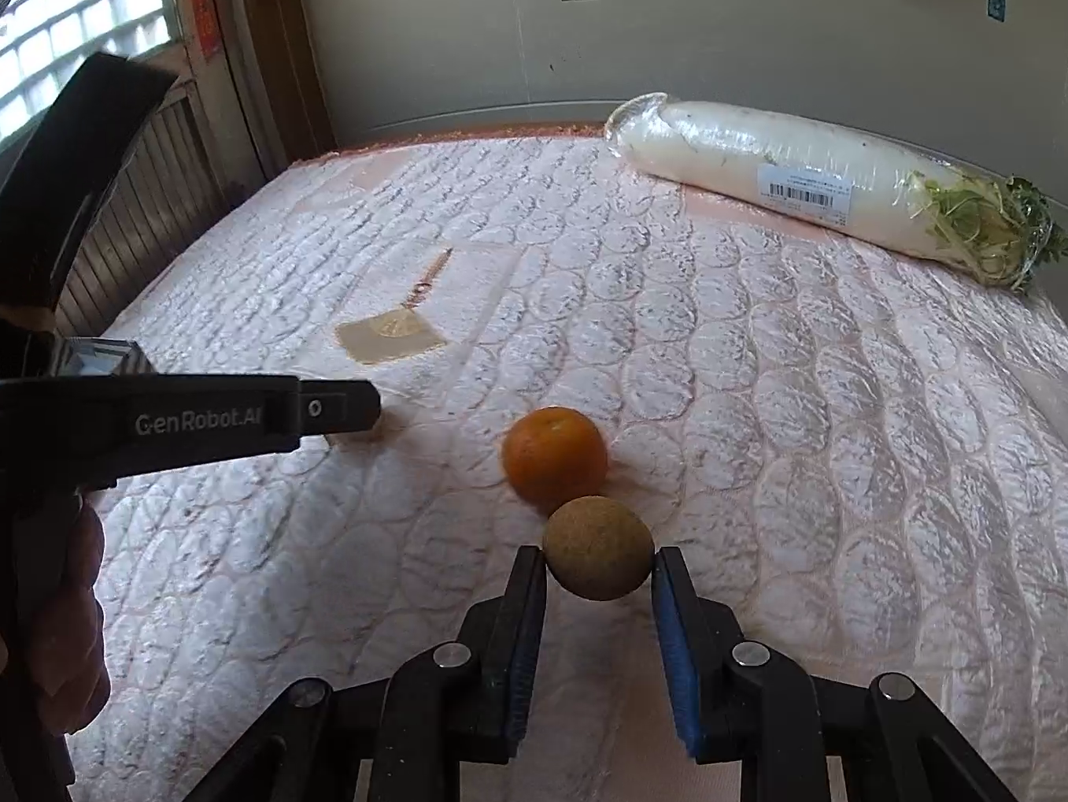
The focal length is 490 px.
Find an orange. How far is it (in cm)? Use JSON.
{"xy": [556, 458], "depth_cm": 14.4}
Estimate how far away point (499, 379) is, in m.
0.202
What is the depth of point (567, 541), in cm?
11.6
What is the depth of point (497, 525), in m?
0.158
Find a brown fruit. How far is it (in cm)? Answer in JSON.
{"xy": [598, 548], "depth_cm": 11.3}
